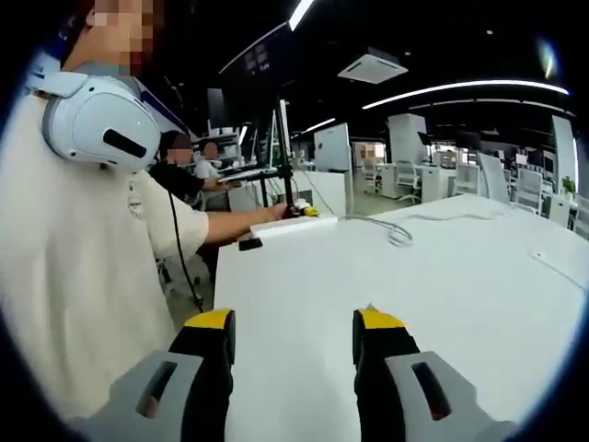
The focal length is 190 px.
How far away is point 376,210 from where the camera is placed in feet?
10.09

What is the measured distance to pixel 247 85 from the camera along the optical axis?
0.81 metres

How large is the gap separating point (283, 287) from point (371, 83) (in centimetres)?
397.3

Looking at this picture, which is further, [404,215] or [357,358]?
[404,215]

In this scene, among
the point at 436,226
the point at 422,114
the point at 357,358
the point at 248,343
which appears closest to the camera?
the point at 357,358

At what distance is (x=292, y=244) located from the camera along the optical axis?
0.40m

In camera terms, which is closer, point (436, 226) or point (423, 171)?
point (436, 226)

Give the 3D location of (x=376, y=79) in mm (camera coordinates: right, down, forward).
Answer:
(1490, -2583, 2521)

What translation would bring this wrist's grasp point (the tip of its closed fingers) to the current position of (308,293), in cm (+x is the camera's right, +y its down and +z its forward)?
(0.8, 3.5, 11.3)

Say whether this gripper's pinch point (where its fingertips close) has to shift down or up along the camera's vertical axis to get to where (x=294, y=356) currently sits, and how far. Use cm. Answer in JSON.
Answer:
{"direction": "down", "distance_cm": 6.6}

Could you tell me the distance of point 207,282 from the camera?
154.0 centimetres

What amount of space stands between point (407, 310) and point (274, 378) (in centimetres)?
15.8

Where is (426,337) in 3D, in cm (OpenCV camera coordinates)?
(13.2, 11.3, 13.4)

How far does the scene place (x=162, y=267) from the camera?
129.2 cm

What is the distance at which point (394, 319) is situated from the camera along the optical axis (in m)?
0.09

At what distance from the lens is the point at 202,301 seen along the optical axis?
1.29 meters

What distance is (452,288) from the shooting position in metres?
0.19

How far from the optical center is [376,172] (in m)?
4.15

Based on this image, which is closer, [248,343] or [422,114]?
[248,343]

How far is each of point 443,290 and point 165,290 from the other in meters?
1.61

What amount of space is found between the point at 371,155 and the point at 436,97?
2569 millimetres

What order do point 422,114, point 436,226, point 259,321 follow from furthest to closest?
1. point 422,114
2. point 436,226
3. point 259,321

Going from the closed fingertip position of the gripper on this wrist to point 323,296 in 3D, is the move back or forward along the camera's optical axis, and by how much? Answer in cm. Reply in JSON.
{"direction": "forward", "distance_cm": 10.3}

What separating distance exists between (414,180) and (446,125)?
9.622 feet

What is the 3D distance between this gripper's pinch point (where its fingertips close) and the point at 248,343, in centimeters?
9.4

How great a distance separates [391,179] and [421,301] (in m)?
4.08

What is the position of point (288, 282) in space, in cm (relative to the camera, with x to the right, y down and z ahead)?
(-0.7, 8.3, 26.9)
